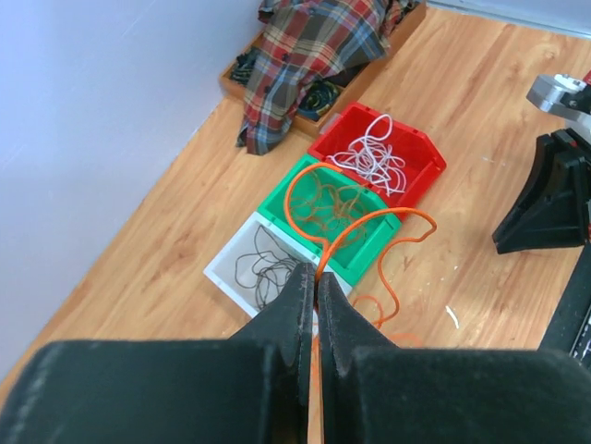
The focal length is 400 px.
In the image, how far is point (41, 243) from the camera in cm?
66.6

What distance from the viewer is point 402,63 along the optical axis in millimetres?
754

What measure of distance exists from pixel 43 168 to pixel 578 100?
0.686 meters

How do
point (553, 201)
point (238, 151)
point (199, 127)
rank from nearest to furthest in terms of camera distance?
point (553, 201) → point (238, 151) → point (199, 127)

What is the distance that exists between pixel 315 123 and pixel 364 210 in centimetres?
19.0

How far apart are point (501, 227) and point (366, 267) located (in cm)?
20.7

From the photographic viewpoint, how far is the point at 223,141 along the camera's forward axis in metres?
0.797

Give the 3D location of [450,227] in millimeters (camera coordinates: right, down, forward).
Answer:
(237, 8, 597)

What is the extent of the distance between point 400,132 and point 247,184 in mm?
287

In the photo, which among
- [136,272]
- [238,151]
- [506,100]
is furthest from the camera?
[238,151]

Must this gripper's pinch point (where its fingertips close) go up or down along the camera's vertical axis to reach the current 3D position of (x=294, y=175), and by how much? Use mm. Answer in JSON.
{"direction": "up", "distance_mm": 93}

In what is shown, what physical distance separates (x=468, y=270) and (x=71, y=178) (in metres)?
0.636

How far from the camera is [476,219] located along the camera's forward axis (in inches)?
23.19

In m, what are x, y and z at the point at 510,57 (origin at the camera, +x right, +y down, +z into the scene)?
(0.385, -0.294, 0.690)

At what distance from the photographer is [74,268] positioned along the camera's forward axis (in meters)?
0.736

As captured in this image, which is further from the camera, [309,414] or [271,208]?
[271,208]

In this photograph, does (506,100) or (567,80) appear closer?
(567,80)

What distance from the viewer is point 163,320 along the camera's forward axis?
67.1cm

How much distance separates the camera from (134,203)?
779 mm

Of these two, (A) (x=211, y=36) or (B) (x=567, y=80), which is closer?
(B) (x=567, y=80)

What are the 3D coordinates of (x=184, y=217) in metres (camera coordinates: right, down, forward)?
(-0.204, -0.008, 0.746)

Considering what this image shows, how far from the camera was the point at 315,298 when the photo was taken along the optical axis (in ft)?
0.379

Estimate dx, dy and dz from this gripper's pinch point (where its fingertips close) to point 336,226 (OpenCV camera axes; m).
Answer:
(0.058, -0.013, 0.481)

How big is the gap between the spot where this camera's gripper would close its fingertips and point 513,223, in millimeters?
342

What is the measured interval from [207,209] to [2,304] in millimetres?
355

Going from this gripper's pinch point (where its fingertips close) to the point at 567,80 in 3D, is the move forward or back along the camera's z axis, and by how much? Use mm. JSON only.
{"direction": "forward", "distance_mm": 170}

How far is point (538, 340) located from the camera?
1.643 ft
